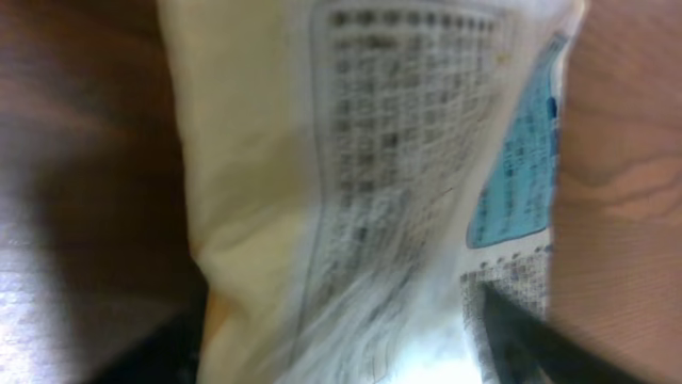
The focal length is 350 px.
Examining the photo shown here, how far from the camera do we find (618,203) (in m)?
0.218

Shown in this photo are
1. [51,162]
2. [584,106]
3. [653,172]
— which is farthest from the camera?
[653,172]

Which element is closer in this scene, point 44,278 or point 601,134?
point 44,278

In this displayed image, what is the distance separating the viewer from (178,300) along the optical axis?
0.307 ft

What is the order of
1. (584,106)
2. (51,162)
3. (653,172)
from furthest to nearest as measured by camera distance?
1. (653,172)
2. (584,106)
3. (51,162)

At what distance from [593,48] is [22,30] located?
0.220 metres

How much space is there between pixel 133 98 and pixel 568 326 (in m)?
0.256

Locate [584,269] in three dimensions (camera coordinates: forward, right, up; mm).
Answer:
(210, 151, -48)

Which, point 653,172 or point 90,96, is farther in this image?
point 653,172

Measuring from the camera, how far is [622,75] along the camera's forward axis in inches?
7.49

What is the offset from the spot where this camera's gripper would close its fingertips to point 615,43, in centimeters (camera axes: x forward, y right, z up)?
(8.5, 14.6, 11.2)

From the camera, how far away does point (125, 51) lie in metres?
0.078

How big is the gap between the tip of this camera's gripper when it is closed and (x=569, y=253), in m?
0.168

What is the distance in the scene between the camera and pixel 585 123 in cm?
18.1

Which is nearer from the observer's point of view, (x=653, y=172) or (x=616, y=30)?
(x=616, y=30)

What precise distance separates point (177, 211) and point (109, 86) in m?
0.033

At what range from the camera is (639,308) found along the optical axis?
269 millimetres

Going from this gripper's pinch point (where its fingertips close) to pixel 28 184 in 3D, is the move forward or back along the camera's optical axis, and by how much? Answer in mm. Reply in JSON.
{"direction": "back", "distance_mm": 21}

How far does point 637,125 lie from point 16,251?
0.294m

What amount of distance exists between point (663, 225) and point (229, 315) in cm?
32.7

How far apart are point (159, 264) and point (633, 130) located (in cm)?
26.3

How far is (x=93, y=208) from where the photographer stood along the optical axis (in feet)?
0.263

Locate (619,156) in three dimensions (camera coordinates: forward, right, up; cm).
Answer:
(20.7, 17.0, 2.1)

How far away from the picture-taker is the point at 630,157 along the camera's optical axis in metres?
0.214

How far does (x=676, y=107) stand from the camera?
0.234m

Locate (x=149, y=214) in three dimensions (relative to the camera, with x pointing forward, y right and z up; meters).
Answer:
(0.087, -0.047, -0.006)

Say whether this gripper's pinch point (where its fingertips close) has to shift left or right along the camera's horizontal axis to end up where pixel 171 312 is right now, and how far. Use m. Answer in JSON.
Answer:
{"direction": "left", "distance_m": 0.045}
